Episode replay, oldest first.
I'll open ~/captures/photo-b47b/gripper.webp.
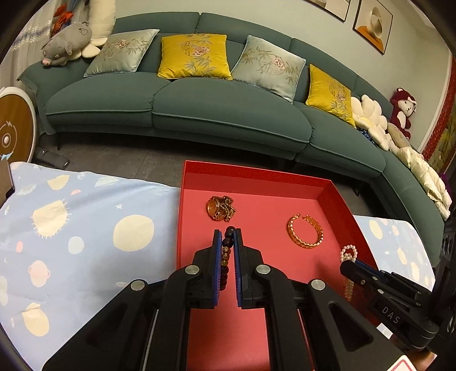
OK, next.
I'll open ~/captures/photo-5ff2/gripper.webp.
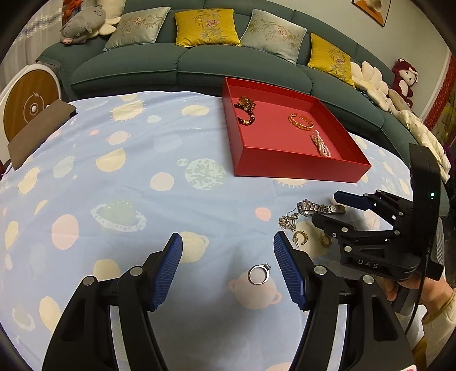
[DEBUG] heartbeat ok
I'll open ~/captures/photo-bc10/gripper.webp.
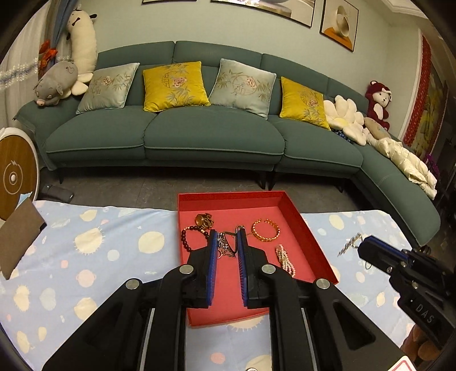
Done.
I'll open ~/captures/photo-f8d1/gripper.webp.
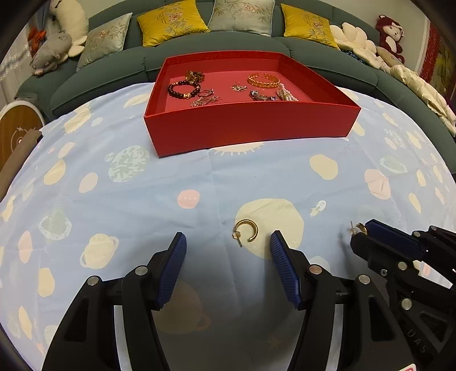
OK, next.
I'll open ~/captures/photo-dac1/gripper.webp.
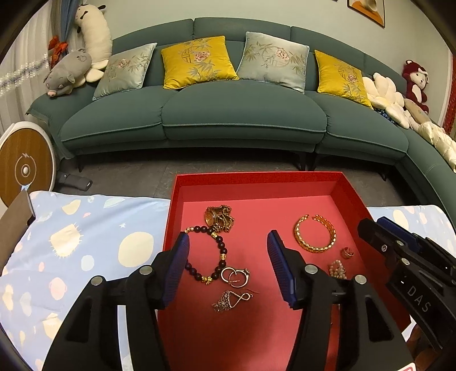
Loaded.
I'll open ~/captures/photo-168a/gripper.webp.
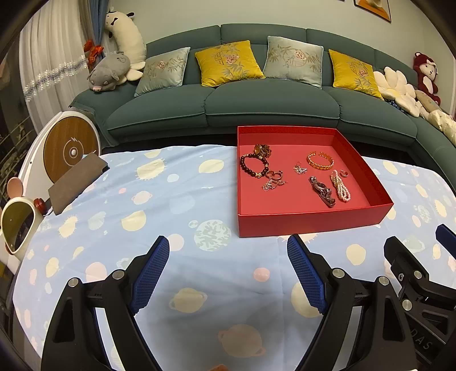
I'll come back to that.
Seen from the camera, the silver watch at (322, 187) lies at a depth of 0.273 m.
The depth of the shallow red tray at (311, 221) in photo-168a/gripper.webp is 0.201 m.
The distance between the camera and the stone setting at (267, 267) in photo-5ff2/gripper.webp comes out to 0.164 m.
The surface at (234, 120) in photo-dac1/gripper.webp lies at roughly 0.634 m from the camera.
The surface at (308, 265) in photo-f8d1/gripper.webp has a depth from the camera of 0.081 m.
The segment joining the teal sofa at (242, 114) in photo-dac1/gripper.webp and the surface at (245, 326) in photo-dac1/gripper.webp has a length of 0.652 m.
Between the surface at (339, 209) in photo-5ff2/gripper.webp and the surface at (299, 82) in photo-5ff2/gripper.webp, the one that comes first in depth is the surface at (339, 209) in photo-5ff2/gripper.webp.
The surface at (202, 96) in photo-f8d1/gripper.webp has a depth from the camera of 0.235 m.
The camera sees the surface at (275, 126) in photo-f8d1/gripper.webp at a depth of 0.163 m.
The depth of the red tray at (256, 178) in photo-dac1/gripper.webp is 0.223 m.
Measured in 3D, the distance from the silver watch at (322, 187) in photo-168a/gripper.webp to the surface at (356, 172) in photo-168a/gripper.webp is 0.096 m.
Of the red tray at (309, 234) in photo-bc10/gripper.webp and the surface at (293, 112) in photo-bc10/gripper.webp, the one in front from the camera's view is the red tray at (309, 234) in photo-bc10/gripper.webp.
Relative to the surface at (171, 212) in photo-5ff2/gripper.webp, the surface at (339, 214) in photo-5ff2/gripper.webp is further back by 0.040 m.
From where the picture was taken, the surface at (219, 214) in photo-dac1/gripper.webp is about 0.215 m away.
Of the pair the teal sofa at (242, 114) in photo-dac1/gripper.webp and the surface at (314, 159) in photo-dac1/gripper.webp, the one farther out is the surface at (314, 159) in photo-dac1/gripper.webp.
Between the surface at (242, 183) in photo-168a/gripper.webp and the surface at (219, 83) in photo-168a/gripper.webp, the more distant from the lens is the surface at (219, 83) in photo-168a/gripper.webp.
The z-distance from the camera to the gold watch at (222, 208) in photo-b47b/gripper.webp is 0.218 m.
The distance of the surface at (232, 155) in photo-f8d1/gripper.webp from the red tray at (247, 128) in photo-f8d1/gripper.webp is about 0.030 m.
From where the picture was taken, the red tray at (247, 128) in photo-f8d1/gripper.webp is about 0.159 m away.
